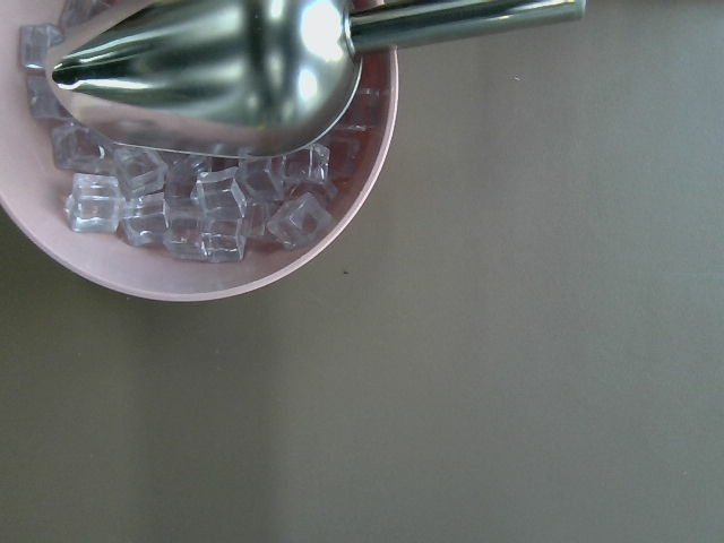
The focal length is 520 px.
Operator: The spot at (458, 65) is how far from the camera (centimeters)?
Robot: 33.3
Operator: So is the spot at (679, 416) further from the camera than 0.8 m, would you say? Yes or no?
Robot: no
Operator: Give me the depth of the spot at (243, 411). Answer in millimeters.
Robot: 347
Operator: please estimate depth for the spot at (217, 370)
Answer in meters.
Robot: 0.345
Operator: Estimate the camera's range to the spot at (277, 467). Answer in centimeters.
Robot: 34.9
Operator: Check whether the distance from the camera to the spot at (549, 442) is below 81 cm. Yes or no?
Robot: yes
